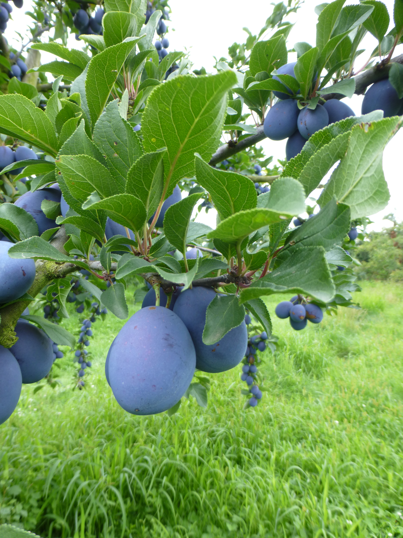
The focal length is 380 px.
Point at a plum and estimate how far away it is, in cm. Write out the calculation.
Pixel: (151, 362)
Endpoints: (139, 414), (163, 307)
Size in pixels = √((163 - 139)² + (414 - 307)²) = 110 px
Actual size ≈ 5.7 cm
Depth = focal length × actual size / size in pixels = 380 × 5.7 / 110 = 19.7 cm
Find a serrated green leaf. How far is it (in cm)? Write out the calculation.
Pixel: (186, 121)
Endpoints: (167, 196), (208, 76)
Size in pixels = √((208 - 167)² + (196 - 76)²) = 127 px
Actual size ≈ 5.2 cm
Depth = focal length × actual size / size in pixels = 380 × 5.2 / 127 = 15.6 cm
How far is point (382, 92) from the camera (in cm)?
27.4
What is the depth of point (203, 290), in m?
0.22
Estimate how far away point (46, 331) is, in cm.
28.9
